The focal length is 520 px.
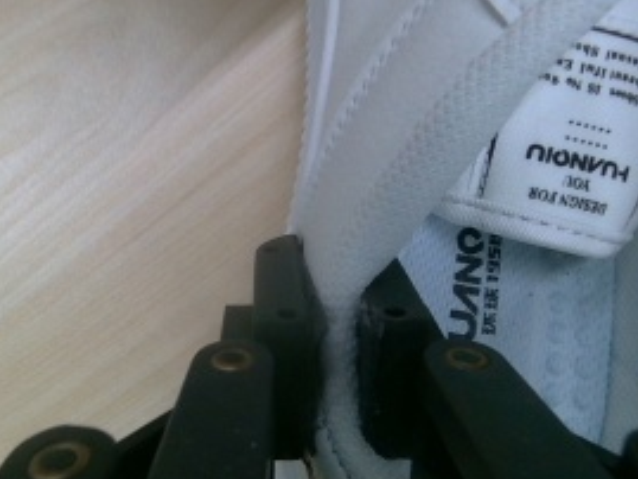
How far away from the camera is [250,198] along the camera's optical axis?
0.620 ft

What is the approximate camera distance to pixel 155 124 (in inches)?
7.09

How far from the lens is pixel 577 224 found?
0.516ft

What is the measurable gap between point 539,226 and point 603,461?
0.326 feet

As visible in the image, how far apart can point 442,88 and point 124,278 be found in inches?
5.62

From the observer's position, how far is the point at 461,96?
0.080 meters

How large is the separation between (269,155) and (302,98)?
0.024 m

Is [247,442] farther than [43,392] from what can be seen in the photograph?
No

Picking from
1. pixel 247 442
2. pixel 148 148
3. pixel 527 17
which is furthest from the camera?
pixel 148 148

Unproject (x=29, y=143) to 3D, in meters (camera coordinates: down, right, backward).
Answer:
(-0.034, -0.102, -0.172)

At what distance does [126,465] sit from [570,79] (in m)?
0.145

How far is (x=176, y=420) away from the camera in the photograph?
0.193 feet

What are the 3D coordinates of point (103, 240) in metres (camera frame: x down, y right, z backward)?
(0.000, -0.079, -0.181)

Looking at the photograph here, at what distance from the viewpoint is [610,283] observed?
18.8cm

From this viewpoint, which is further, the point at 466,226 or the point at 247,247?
the point at 247,247

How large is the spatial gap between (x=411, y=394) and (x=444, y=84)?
4.8 cm

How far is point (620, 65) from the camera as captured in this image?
0.152m

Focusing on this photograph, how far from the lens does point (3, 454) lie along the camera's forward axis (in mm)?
184

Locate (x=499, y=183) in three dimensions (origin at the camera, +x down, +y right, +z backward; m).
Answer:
(-0.016, 0.050, -0.151)

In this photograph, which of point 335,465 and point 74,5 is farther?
point 74,5

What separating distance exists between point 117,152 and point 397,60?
0.125 m

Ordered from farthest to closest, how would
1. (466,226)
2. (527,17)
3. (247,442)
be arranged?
(466,226)
(527,17)
(247,442)

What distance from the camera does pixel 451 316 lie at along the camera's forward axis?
178 mm
